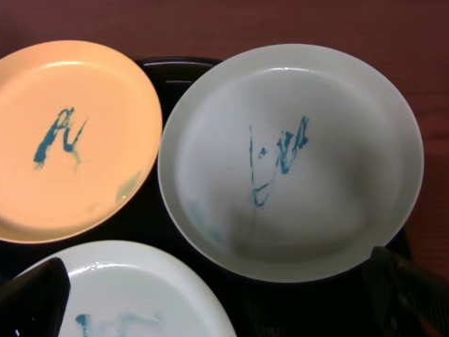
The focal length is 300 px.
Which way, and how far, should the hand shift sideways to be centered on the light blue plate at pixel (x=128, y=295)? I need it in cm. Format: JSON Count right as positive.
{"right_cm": -5.5}

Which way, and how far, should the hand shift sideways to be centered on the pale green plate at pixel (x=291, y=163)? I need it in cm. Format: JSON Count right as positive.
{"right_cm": 6.0}

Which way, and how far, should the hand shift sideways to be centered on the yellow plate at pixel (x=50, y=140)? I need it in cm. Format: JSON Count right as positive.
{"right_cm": -13.7}

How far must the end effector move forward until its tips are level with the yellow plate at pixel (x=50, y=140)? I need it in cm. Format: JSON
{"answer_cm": 17.3}

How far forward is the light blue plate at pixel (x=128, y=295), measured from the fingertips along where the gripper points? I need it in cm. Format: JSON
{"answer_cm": 7.8}

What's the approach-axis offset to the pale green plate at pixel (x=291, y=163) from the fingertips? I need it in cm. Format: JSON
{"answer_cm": 13.4}

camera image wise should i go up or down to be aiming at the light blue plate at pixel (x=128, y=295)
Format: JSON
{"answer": "down"}

